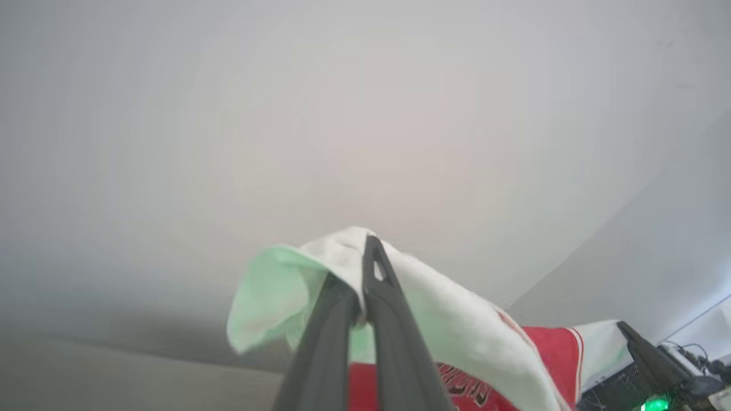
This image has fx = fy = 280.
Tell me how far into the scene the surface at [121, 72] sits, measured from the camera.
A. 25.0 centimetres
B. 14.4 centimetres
A
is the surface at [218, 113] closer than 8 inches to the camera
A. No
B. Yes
A
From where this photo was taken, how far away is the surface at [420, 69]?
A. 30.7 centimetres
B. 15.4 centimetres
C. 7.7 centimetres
A
